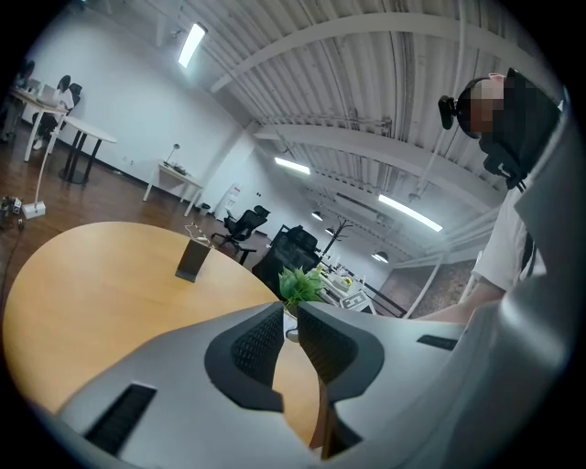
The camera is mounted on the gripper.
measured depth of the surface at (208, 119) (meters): 2.5
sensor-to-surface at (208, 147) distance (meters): 2.9
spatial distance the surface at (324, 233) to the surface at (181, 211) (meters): 4.5
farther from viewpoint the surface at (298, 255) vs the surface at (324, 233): surface at (324, 233)
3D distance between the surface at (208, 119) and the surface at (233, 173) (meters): 1.6
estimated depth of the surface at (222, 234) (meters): 3.2
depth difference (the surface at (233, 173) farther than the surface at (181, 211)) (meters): 1.0
